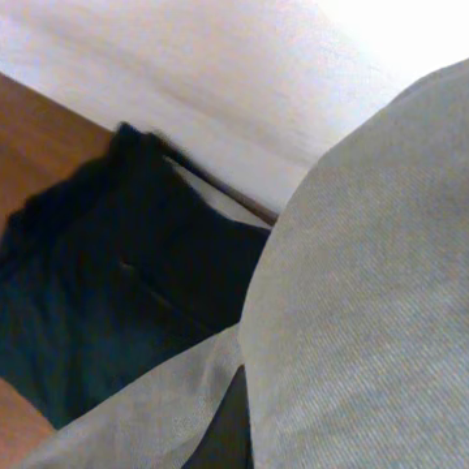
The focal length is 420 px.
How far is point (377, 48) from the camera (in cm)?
25.5
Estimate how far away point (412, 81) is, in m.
0.26
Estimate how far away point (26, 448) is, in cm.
36.0
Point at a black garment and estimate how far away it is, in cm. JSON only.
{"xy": [112, 285], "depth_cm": 40.4}
